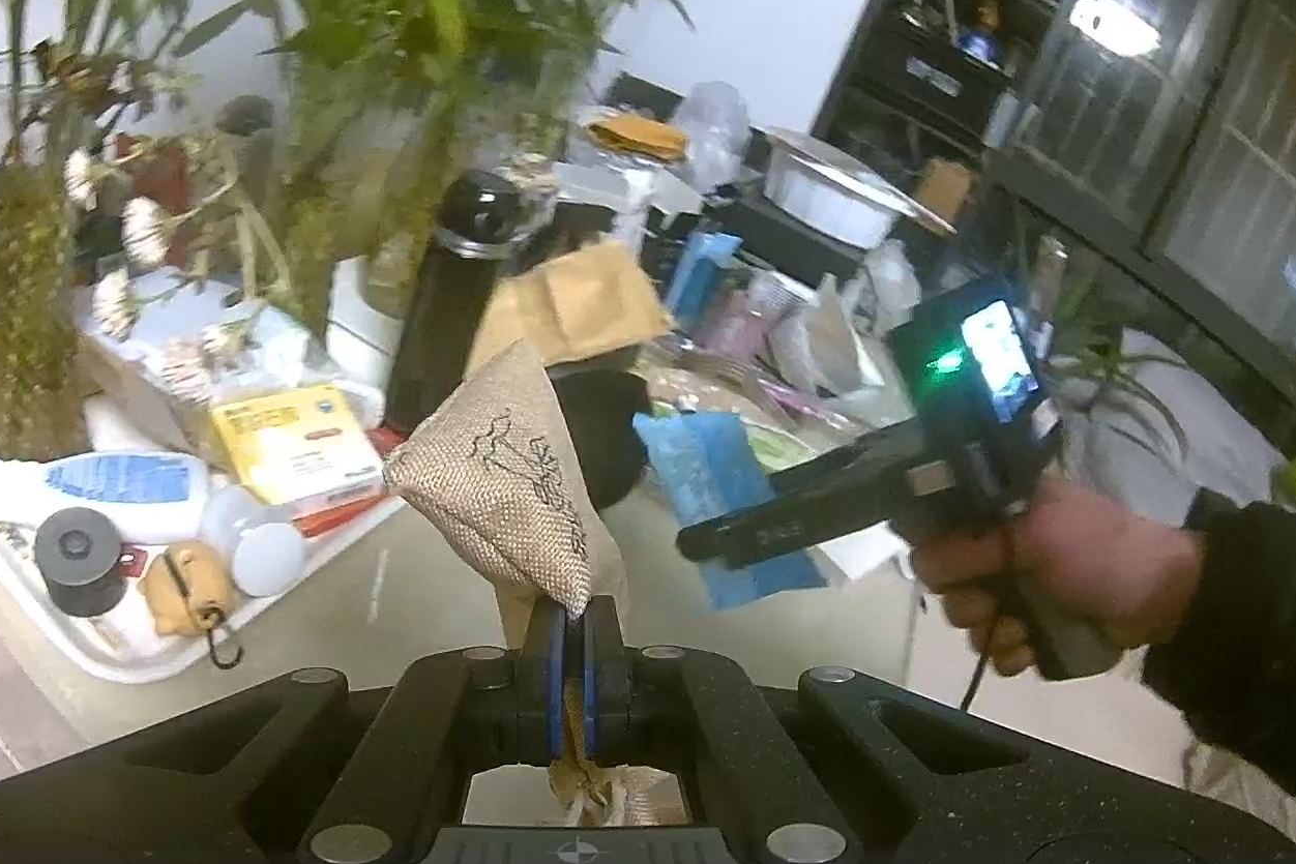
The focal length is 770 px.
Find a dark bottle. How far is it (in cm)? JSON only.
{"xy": [481, 209], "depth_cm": 53.8}
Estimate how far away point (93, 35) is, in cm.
29.6
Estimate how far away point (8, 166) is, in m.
0.319
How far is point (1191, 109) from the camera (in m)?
1.570
